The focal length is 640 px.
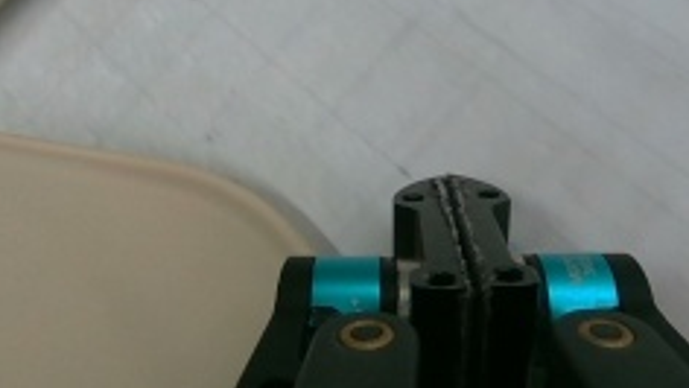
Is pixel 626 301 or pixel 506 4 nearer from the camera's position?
pixel 626 301

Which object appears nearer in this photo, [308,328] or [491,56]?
[308,328]

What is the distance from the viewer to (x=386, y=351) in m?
0.067

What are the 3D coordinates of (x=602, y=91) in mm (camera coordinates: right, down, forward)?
(46, -18, 111)

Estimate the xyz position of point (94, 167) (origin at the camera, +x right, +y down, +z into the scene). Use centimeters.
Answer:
(-5.2, -0.5, 13.5)

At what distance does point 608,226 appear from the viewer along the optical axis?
0.105 m

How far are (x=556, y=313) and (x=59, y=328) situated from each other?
9.6cm

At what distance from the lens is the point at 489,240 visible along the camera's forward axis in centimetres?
8.2

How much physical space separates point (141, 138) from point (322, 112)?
0.042 m

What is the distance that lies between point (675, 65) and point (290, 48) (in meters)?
0.075

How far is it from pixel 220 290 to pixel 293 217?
2.0 centimetres

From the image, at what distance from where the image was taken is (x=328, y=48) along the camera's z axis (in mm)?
132

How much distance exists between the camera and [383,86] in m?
0.126

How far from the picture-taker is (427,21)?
0.414ft

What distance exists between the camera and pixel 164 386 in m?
0.112

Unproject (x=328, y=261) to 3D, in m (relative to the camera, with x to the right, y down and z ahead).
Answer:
(-0.002, 0.009, 0.088)

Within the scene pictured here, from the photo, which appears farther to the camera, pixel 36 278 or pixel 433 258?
pixel 36 278

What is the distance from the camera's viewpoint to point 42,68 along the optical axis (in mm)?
157

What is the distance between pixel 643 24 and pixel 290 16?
0.071 meters

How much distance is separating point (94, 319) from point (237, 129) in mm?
47

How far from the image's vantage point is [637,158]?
4.18 inches
